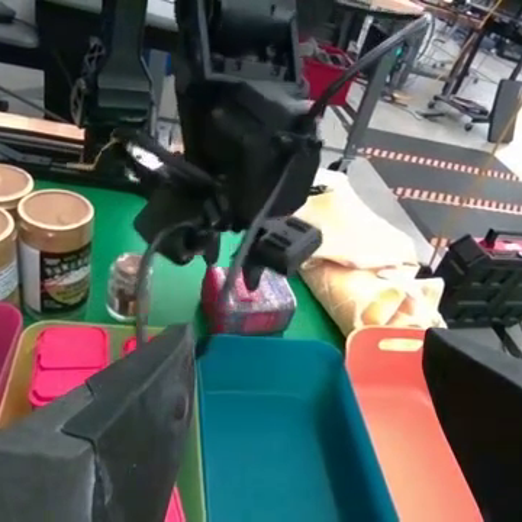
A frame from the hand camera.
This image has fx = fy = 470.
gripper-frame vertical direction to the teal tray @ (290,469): down
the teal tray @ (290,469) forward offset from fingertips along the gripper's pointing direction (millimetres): 206
